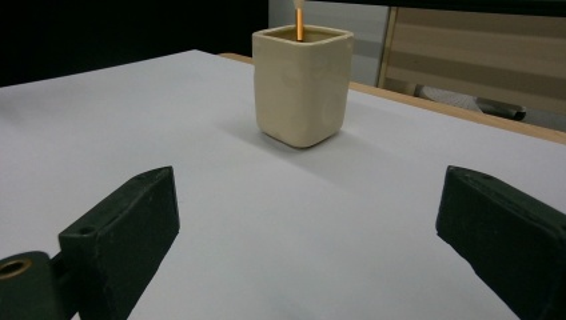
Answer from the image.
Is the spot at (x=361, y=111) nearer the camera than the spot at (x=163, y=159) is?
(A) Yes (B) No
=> (B)
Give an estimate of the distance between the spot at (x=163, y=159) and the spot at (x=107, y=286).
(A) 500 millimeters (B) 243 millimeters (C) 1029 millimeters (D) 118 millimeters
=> (B)
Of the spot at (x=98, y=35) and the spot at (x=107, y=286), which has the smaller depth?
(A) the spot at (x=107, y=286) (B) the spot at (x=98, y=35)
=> (A)
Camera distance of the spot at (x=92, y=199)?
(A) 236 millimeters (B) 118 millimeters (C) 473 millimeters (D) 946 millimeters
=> (A)
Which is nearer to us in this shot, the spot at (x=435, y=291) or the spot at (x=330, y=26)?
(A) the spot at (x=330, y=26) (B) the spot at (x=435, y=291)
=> (B)
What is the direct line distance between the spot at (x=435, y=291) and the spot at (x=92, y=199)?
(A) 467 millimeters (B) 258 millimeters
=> (B)
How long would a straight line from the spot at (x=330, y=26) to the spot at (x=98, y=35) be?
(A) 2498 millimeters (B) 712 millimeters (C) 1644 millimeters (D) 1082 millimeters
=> (D)
